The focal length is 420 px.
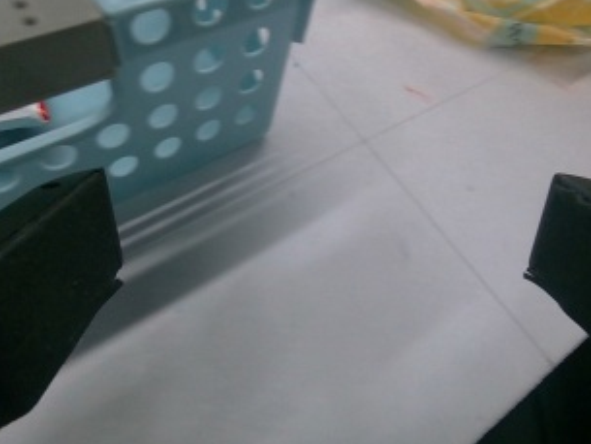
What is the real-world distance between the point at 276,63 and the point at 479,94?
0.118 meters

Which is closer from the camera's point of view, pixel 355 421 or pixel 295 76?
pixel 355 421

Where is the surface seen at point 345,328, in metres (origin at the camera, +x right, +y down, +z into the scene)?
(0.017, 0.035, 0.139)

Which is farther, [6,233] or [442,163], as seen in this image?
[442,163]

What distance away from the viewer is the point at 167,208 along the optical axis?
0.150 m

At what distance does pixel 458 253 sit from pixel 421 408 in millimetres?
59

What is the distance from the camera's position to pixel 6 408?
60mm

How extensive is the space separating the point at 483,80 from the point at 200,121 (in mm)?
148

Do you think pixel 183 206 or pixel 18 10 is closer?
pixel 18 10

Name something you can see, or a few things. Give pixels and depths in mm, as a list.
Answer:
- light blue perforated basket [177, 109]: 122 mm

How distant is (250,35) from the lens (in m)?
0.122

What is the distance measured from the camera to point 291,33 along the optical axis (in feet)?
0.413

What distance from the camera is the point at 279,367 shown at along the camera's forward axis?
0.130 m

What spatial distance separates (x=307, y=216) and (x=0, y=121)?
0.102 metres

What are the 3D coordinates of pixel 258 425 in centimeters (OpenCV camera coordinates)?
(-1.1, 5.9, 12.2)

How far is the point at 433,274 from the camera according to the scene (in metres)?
0.153

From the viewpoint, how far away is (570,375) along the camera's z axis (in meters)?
0.142

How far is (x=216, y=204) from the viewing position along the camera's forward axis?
0.153 metres
